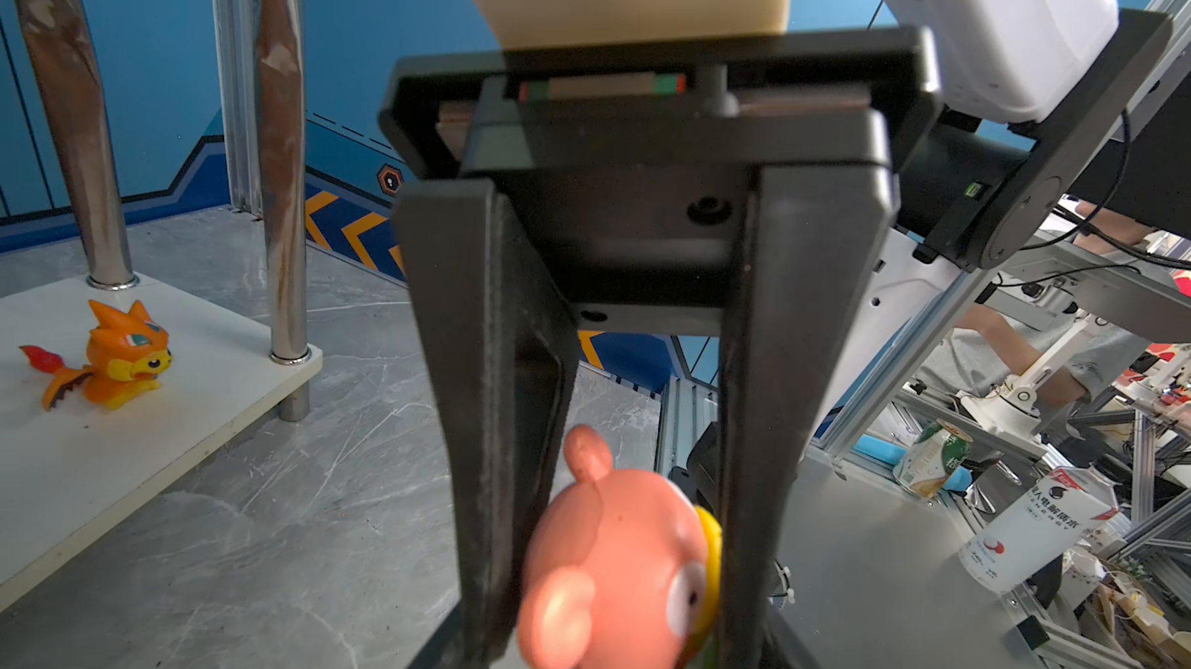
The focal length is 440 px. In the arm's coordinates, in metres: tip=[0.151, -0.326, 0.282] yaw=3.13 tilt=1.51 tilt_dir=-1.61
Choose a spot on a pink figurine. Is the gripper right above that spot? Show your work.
Pink figurine: at (615, 589)
Where the gripper would land: (611, 615)
Error right in the image ~ -0.007 m
Error up in the image ~ -0.009 m (measured parallel to the ground, though from here the point appears above the landing spot)
Image right, in the arm's axes = (cos(yaw), sin(yaw)) = (cos(3.13), sin(3.13)) = (-1.000, 0.012)
Image up, in the arm's axes = (-sin(yaw), cos(yaw)) = (-0.012, -1.000)
Move = error right * image right + error up * image up = -0.007 * (-1.000, 0.012) + (-0.009) * (-0.012, -1.000) = (0.007, 0.009) m
New position = tip + move = (0.151, -0.326) + (0.007, 0.009) = (0.158, -0.317) m
Length of the move = sqrt(0.007**2 + 0.009**2) = 0.011 m
Lined up (within 0.02 m)? 0.011 < 0.02, so yes
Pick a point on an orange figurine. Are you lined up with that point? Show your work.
Orange figurine: at (109, 360)
Where the gripper would land: (611, 615)
Error right in the image ~ -0.277 m
Error up in the image ~ 0.187 m
Image right, in the arm's axes = (cos(yaw), sin(yaw)) = (cos(3.13), sin(3.13)) = (-1.000, 0.012)
Image up, in the arm's axes = (-sin(yaw), cos(yaw)) = (-0.012, -1.000)
Move = error right * image right + error up * image up = -0.277 * (-1.000, 0.012) + 0.187 * (-0.012, -1.000) = (0.275, -0.190) m
New position = tip + move = (0.151, -0.326) + (0.275, -0.190) = (0.426, -0.516) m
Length of the move = sqrt(0.275**2 + (-0.190)**2) = 0.334 m
Lined up (within 0.02 m)? 0.334 >= 0.02, so no
